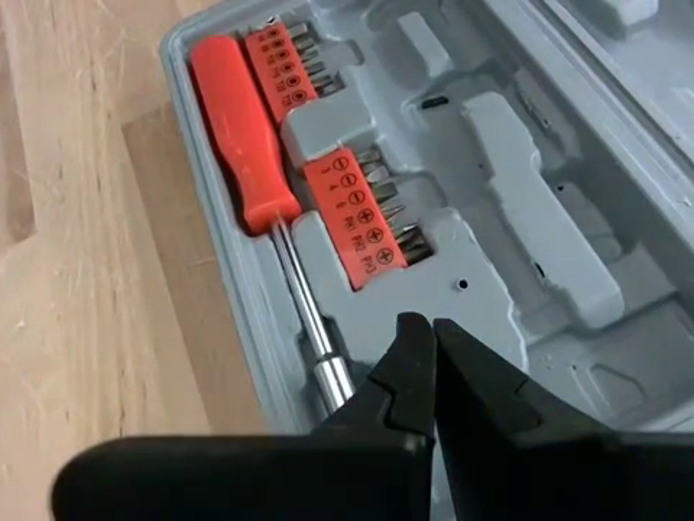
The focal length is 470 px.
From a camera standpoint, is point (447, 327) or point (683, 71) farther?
point (683, 71)

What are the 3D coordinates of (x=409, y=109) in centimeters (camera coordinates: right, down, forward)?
(2.4, -5.7, 17.6)

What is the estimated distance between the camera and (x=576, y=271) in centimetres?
12.3

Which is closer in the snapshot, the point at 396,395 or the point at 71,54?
the point at 396,395

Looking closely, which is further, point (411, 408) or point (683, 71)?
point (683, 71)

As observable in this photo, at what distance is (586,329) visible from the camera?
12.2 cm

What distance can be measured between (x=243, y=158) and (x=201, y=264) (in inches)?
1.64

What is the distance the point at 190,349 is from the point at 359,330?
0.210 feet

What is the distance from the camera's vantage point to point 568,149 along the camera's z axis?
0.141m

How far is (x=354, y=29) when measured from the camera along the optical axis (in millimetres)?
195

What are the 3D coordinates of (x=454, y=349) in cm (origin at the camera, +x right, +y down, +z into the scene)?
(2.0, 1.6, 8.5)

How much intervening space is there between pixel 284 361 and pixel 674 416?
0.314 feet

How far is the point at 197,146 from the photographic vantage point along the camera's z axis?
0.533ft

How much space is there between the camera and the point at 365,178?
0.502 feet

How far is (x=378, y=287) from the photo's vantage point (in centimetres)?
13.5

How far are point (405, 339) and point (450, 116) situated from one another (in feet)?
0.358

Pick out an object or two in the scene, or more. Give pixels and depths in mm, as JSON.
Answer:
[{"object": "red-handled screwdriver", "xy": [250, 133], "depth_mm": 164}]

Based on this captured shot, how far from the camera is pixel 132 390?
160 mm
